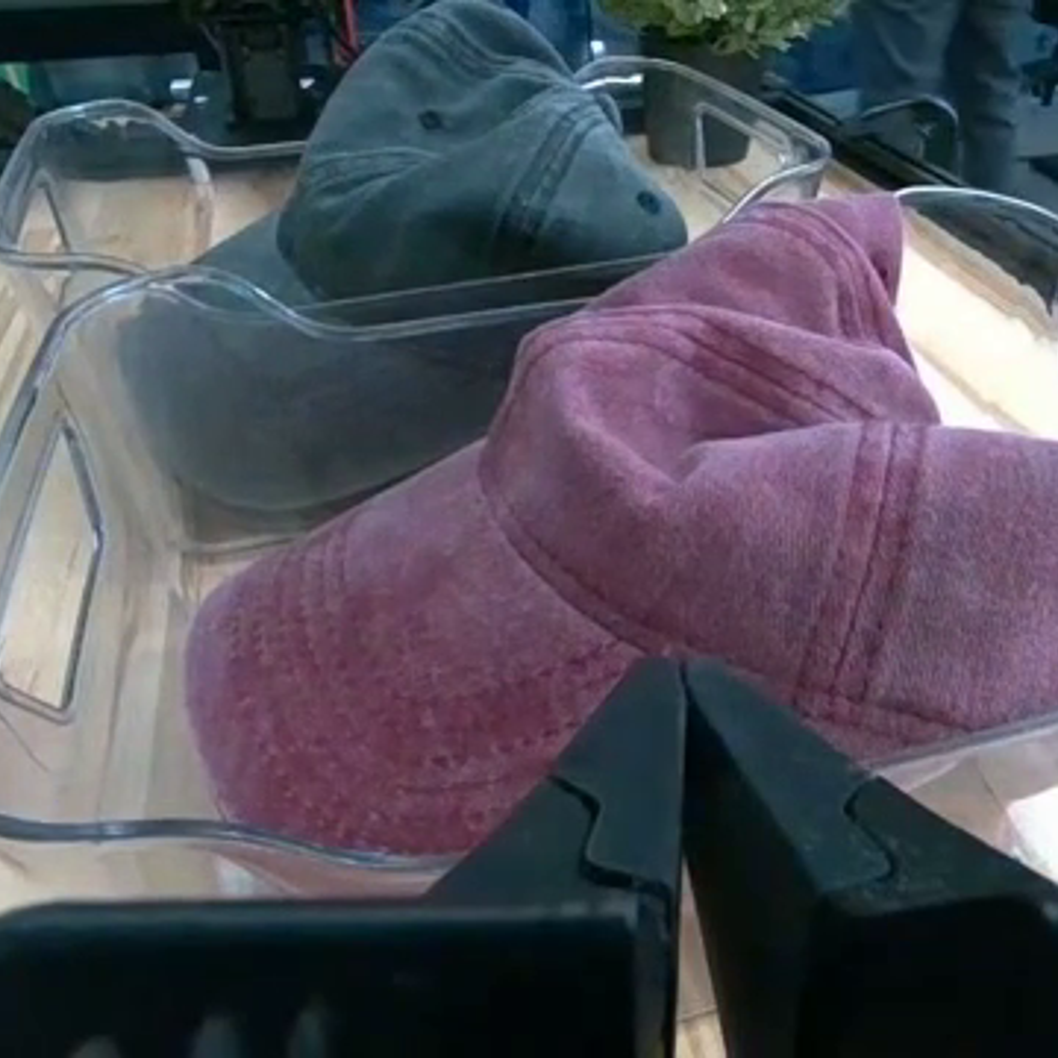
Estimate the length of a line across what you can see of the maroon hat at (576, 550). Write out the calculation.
Actual size ≈ 16.4 cm
Endpoints: (190, 658), (1000, 432)
Apparent size = √((1000 - 190)² + (658 - 432)²) = 841 px
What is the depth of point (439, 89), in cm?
35.4
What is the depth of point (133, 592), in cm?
30.4
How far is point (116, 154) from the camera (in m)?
0.646
